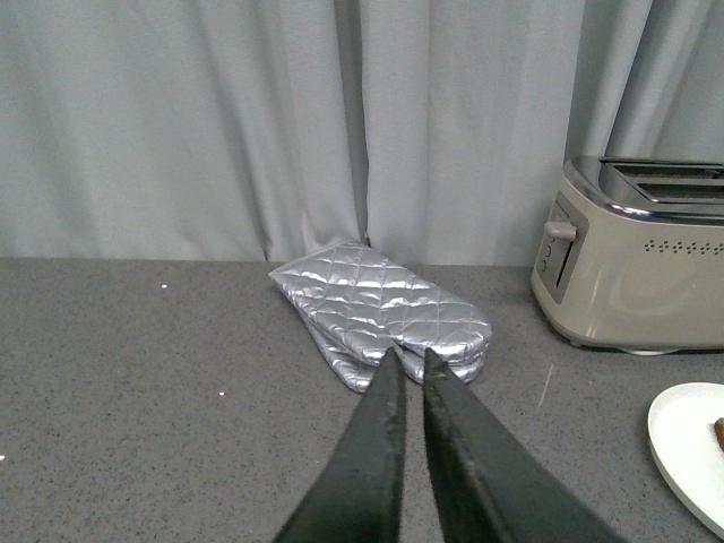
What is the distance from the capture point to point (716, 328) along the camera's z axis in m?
0.496

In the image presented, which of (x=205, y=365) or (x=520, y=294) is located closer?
(x=205, y=365)

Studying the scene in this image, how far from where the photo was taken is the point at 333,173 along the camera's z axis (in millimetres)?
602

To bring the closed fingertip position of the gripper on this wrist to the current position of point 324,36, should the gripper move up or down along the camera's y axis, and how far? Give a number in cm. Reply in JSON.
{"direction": "up", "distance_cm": 29.0}

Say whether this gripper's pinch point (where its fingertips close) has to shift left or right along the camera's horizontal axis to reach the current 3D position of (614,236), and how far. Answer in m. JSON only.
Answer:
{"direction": "right", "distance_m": 0.242}

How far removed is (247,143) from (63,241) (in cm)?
32.8

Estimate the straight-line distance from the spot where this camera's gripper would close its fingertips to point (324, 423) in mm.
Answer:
357

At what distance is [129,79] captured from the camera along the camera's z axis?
543 mm

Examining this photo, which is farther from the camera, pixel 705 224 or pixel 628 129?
pixel 628 129

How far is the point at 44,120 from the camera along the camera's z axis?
57.3 cm

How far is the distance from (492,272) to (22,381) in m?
0.600

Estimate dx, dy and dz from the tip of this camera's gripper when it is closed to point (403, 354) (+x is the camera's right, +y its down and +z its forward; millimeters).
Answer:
(34, 63, 377)

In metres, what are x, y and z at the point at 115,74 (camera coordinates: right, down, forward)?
(-0.297, -0.246, 0.540)

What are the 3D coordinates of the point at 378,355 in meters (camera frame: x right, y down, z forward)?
(0.017, 0.077, 0.447)

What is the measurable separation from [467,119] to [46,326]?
1.898 feet

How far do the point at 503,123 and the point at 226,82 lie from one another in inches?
13.76

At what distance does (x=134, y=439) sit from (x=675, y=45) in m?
0.724

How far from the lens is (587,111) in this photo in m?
0.572

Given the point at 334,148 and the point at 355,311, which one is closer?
the point at 355,311

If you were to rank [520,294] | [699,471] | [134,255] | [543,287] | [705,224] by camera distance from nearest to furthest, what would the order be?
1. [699,471]
2. [705,224]
3. [543,287]
4. [520,294]
5. [134,255]

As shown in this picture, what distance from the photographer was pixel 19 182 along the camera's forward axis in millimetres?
614

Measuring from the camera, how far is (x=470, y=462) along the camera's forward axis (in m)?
0.067

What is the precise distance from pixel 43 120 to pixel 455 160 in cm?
53.5

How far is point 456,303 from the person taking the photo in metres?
0.526

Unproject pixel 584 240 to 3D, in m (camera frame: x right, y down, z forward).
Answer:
(0.234, -0.040, 0.472)

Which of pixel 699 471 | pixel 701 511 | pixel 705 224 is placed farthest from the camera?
pixel 705 224

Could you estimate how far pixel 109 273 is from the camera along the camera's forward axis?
25.39 inches
